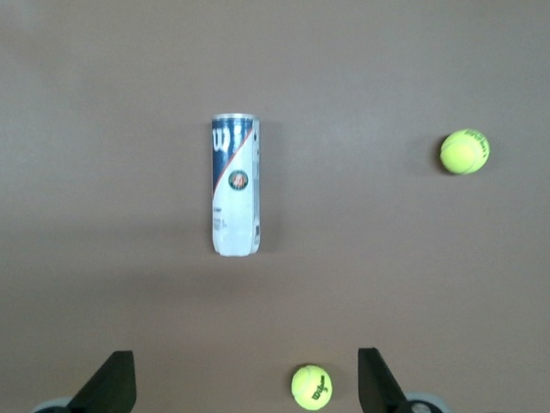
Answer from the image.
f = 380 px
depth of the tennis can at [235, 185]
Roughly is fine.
55 centimeters
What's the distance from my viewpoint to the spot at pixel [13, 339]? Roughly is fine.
66 centimeters
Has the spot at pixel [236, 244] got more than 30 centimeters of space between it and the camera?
Yes
